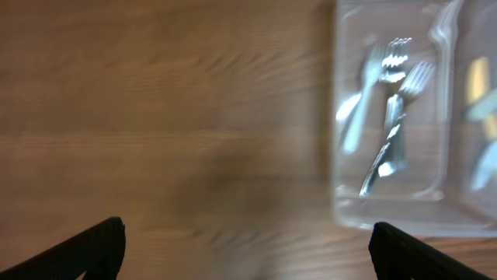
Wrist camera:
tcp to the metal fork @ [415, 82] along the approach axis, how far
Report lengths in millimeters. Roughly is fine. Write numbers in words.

two hundred ninety-eight millimetres

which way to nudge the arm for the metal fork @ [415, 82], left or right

right

